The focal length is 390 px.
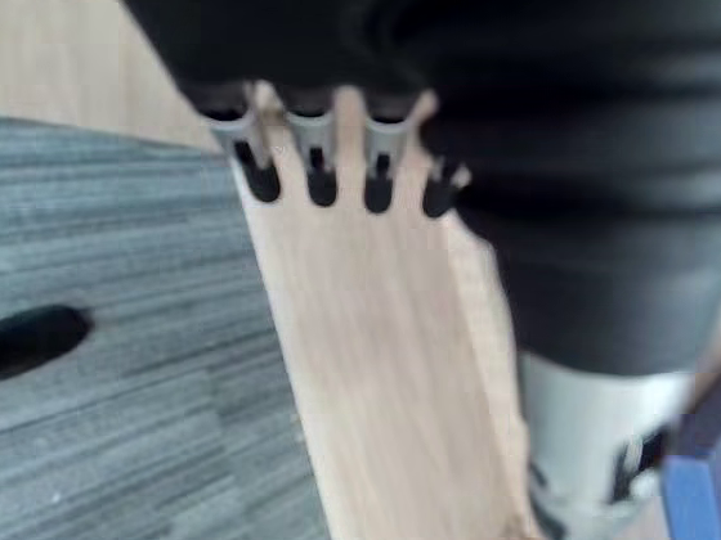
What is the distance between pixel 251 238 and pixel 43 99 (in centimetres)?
28.7

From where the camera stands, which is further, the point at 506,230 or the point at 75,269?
the point at 75,269

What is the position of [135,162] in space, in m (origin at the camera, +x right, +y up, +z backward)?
(-0.313, 0.150, -0.562)

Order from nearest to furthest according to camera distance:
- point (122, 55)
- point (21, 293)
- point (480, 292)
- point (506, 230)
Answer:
point (506, 230), point (122, 55), point (21, 293), point (480, 292)

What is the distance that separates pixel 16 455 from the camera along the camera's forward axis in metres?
0.453

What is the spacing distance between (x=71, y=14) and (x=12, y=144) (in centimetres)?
28.8

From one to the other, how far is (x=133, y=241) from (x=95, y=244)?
0.138 ft

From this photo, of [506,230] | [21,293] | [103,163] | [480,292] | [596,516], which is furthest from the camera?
[480,292]

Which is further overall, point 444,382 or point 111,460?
point 444,382

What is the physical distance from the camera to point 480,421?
0.714m

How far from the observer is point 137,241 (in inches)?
21.58

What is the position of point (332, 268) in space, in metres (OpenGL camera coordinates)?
(-0.043, 0.004, -0.612)

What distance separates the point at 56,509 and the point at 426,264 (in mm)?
610

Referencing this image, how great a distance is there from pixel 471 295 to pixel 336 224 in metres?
0.277

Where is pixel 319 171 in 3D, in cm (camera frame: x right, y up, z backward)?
(-1.4, 3.5, -13.8)

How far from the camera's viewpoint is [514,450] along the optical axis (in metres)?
0.692

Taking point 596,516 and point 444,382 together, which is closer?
point 596,516

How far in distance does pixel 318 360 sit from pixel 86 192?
0.382m

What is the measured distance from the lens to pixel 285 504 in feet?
1.931

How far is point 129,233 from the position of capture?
545 millimetres

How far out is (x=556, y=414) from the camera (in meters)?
0.068

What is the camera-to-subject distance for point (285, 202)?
589mm

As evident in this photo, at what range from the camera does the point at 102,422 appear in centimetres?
49.8
